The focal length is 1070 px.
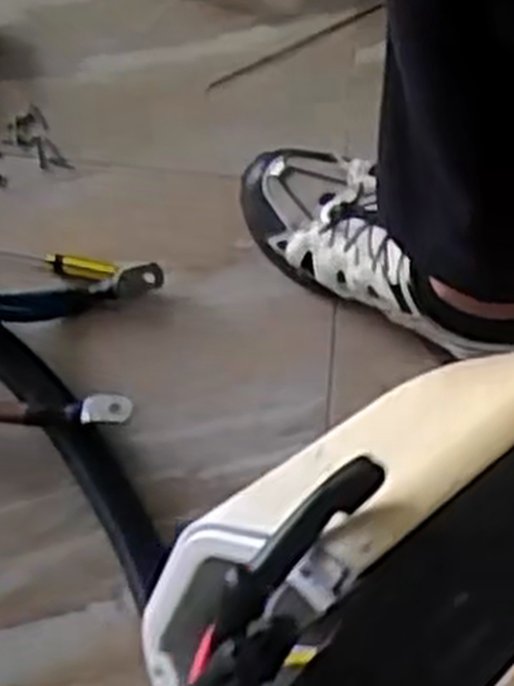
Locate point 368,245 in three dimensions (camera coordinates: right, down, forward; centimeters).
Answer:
(8.0, -7.0, 75.5)

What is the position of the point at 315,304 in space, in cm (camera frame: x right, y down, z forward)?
(4.5, -3.0, 82.6)

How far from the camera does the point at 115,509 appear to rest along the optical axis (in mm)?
757

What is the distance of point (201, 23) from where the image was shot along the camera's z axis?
35.97 inches

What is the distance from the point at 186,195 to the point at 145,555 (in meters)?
0.295

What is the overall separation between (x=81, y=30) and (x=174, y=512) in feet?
1.429

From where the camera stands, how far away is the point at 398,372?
2.653 feet

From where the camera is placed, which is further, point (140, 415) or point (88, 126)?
point (88, 126)

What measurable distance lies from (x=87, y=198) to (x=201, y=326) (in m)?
0.144

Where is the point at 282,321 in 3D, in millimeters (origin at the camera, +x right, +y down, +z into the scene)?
(20, -17, 825)

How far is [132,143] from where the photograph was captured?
0.883m

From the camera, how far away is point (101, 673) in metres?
0.747

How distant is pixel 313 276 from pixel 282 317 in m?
0.044

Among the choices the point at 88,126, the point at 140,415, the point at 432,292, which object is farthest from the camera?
the point at 88,126

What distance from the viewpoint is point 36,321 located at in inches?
32.16

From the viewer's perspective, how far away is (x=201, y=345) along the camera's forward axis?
82.1 centimetres

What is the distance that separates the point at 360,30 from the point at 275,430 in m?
0.365

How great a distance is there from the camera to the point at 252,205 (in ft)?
2.680

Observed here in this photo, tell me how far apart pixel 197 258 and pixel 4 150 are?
0.185m

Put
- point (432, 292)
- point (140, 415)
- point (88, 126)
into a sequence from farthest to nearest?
1. point (88, 126)
2. point (140, 415)
3. point (432, 292)

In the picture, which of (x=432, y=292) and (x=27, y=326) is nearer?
(x=432, y=292)

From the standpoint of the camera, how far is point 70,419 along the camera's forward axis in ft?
2.484

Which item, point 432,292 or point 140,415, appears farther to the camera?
point 140,415
